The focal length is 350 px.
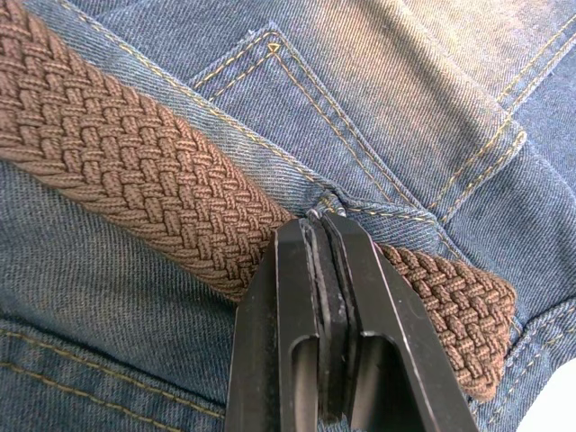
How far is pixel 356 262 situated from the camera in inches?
2.72

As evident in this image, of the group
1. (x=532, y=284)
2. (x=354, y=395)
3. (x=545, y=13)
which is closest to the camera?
(x=354, y=395)

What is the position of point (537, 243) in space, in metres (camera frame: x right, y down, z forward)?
(0.082, 0.011, 0.115)

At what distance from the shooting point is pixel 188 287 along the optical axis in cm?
9.1

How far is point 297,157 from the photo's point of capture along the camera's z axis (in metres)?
0.111

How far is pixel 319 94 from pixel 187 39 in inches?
1.75

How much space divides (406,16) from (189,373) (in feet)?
0.430

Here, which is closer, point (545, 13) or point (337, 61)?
point (337, 61)

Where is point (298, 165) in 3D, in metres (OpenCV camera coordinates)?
(0.003, -0.014, 0.104)

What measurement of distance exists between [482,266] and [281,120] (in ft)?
0.269

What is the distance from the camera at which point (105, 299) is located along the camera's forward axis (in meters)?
0.086

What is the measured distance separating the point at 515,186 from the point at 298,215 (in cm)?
7.4

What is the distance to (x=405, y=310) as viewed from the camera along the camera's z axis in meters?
0.061

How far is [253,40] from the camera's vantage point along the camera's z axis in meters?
0.112

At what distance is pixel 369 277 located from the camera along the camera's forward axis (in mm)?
66

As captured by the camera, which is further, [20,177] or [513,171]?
[513,171]

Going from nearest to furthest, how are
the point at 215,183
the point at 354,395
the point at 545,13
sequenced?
the point at 354,395
the point at 215,183
the point at 545,13

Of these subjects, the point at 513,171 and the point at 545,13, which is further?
the point at 545,13

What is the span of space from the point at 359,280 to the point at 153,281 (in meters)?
0.053

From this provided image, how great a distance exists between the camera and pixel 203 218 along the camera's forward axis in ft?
0.271

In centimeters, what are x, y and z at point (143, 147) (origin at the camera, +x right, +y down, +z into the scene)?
(-3.3, -1.5, 8.0)

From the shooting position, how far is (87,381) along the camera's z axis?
0.278ft
